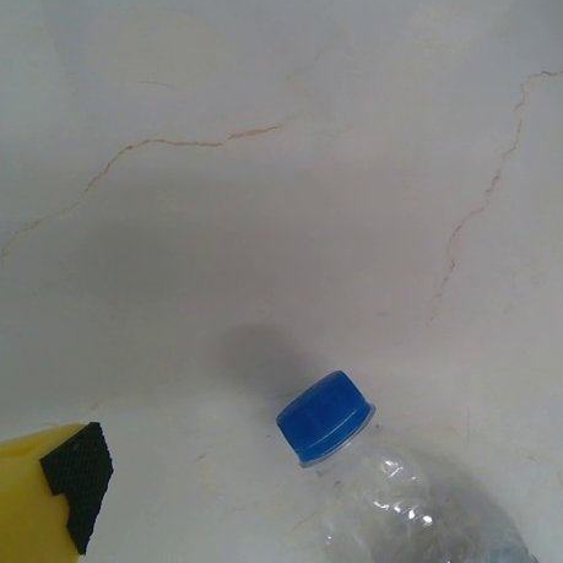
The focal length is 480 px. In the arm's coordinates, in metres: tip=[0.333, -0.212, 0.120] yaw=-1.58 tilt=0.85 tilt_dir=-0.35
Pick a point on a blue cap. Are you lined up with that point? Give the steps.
Blue cap: pixel (331, 410)
Spot straight below the gripper: (246, 444)
Offset right in the image: about 0.019 m
Offset up in the image: about 0.010 m
Image right, in the arm's axes = (cos(yaw), sin(yaw)) = (cos(-1.58), sin(-1.58)) = (-0.009, -1.000)
Image up, in the arm's axes = (-sin(yaw), cos(yaw)) = (1.000, -0.009)
Move = offset right * image right + offset up * image up = 0.019 * (-0.009, -1.000) + 0.010 * (1.000, -0.009) = (0.010, -0.019) m
New position = tip + move = (0.333, -0.212) + (0.010, -0.019) = (0.343, -0.231) m
Distance to move = sqrt(0.010^2 + (-0.019)^2) = 0.021 m
Lined up (within 0.02 m)? 0.021 >= 0.02, so no
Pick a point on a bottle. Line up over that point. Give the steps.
Bottle: pixel (398, 502)
Spot straight below the gripper: (246, 444)
Offset right in the image: about 0.063 m
Offset up in the image: about -0.023 m
Image right, in the arm's axes = (cos(yaw), sin(yaw)) = (cos(-1.58), sin(-1.58)) = (-0.009, -1.000)
Image up, in the arm's axes = (-sin(yaw), cos(yaw)) = (1.000, -0.009)
Move = offset right * image right + offset up * image up = 0.063 * (-0.009, -1.000) + (-0.023) * (1.000, -0.009) = (-0.024, -0.063) m
New position = tip + move = (0.333, -0.212) + (-0.024, -0.063) = (0.309, -0.275) m
Distance to move = sqrt((-0.024)^2 + (-0.063)^2) = 0.067 m
Lined up already (within 0.02 m)? 0.067 >= 0.02, so no
